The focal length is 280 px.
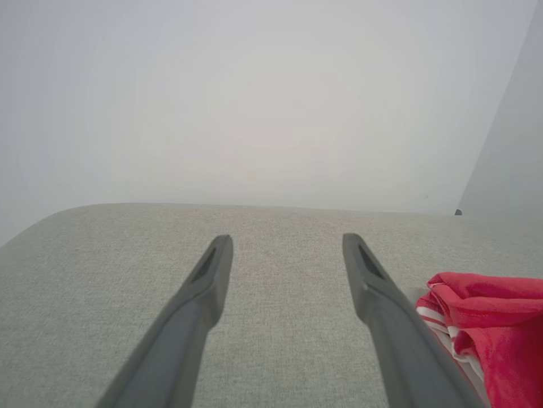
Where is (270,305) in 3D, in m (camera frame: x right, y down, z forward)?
(-0.001, 0.097, 0.270)

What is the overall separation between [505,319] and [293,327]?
0.162 metres

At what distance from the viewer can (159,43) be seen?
1.722 ft

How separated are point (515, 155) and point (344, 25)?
543mm

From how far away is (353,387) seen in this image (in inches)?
8.09

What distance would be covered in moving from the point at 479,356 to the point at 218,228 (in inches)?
12.47

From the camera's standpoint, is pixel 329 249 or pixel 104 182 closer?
pixel 329 249

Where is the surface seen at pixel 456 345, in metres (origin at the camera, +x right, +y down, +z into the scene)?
(0.143, 0.110, 0.205)

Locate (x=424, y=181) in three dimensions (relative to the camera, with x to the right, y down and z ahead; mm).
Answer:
(389, -59, 677)

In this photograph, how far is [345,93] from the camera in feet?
1.884

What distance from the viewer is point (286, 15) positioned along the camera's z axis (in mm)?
504

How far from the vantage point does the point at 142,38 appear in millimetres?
520

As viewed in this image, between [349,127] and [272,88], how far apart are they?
0.190 meters

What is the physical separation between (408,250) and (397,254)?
2.3 centimetres

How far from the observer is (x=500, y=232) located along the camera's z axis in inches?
16.60

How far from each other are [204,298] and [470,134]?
0.757 meters

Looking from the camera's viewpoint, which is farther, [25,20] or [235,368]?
[25,20]

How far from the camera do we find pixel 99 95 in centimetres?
56.9

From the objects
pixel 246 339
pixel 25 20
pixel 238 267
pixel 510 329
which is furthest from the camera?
pixel 25 20

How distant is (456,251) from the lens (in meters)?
0.353

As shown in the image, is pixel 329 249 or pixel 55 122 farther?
pixel 55 122

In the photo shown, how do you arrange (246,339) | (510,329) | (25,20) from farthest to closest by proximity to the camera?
(25,20)
(246,339)
(510,329)

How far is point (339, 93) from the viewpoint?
0.574 meters
